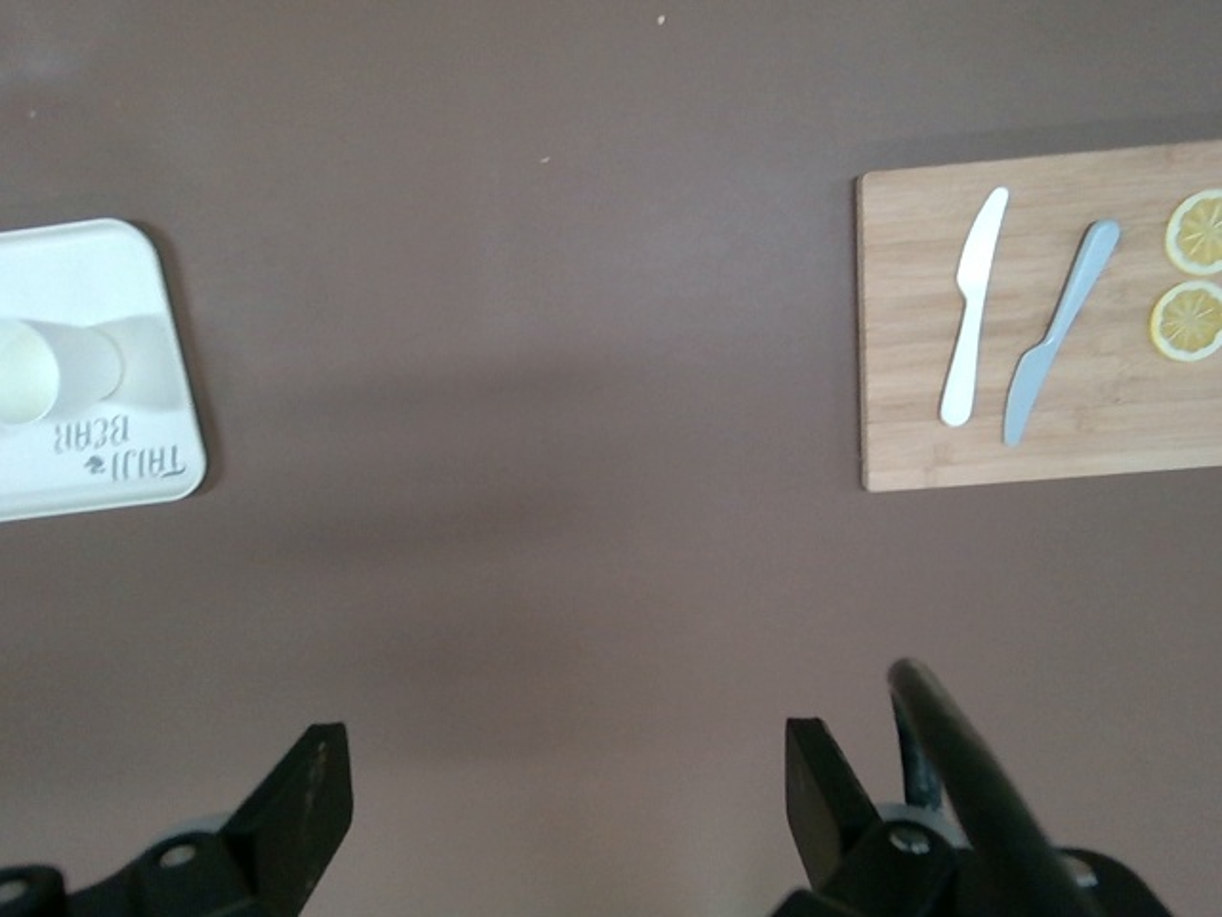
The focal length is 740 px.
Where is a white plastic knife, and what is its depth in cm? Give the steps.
Location: (982, 239)
Edges: (950, 425), (989, 193)
Span in pixels = sqrt((989 - 950)^2 + (425 - 193)^2) = 235 px
Real span ≈ 16.9 cm
Depth = focal length * real span / span in pixels = 740 * 16.9 / 235 = 53.2 cm
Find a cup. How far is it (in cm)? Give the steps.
Location: (58, 367)
Edges: (61, 325), (61, 415)
Span in pixels = 415 - 325 = 90 px
Real span ≈ 7.1 cm
Depth = focal length * real span / span in pixels = 740 * 7.1 / 90 = 58.4 cm
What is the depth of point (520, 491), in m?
0.594
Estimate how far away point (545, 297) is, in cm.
56.3
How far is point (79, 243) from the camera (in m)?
0.561
